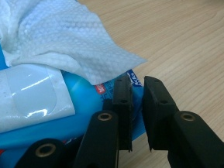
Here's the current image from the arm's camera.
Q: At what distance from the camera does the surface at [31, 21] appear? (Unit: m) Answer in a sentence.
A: Seen from the camera, the surface at [31, 21] lies at a depth of 0.178 m.
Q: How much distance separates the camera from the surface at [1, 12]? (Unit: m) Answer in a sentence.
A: The image puts the surface at [1, 12] at a depth of 0.175 m.
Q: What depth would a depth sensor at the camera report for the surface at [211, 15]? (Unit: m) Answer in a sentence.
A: Looking through the camera, the surface at [211, 15] is about 0.216 m away.
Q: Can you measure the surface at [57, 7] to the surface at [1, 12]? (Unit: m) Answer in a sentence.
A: Measured in 3D, the distance from the surface at [57, 7] to the surface at [1, 12] is 0.054 m.
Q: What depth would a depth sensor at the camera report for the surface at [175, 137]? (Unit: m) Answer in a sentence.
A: From where the picture was taken, the surface at [175, 137] is about 0.067 m away.
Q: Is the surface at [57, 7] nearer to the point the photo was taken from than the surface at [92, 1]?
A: Yes
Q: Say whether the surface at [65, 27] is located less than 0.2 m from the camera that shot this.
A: Yes
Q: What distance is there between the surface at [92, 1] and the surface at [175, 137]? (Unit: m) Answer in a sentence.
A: The segment joining the surface at [92, 1] and the surface at [175, 137] has a length of 0.244 m.
